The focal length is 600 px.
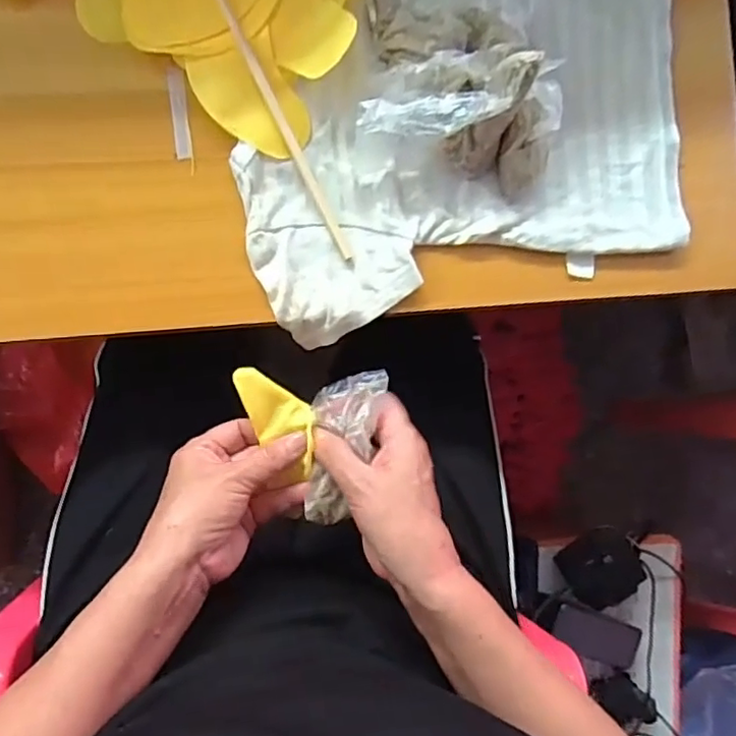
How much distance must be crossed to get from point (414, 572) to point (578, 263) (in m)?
0.264

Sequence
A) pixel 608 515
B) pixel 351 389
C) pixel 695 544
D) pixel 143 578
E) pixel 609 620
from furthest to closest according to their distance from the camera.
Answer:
pixel 695 544 > pixel 608 515 > pixel 609 620 > pixel 351 389 > pixel 143 578

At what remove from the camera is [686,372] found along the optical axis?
100.7cm

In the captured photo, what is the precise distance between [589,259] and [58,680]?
0.447 metres

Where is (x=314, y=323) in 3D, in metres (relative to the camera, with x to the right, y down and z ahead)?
(-0.039, -0.030, 0.425)

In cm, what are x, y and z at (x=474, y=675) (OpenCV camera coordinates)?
(6.3, 18.1, 34.5)

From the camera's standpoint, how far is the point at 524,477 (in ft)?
2.982

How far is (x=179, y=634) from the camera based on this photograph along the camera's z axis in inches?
13.34

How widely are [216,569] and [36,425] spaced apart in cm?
43.3

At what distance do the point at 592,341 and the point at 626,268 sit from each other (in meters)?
0.550

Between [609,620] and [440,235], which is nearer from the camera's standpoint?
[440,235]

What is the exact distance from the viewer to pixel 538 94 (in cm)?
44.1

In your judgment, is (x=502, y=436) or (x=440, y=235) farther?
(x=502, y=436)

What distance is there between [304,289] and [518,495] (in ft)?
1.979

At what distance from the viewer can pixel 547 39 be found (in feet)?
1.626

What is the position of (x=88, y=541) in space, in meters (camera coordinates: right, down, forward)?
(-0.212, 0.130, 0.424)

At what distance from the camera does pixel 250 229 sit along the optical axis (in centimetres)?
41.5

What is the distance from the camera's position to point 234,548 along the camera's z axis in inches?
14.61

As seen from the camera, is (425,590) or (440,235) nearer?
(425,590)

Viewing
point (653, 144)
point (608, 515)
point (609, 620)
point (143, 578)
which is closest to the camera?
point (143, 578)

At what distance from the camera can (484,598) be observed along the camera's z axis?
35.4cm

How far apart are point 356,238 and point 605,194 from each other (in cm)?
19.1

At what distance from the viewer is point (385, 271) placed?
435 mm
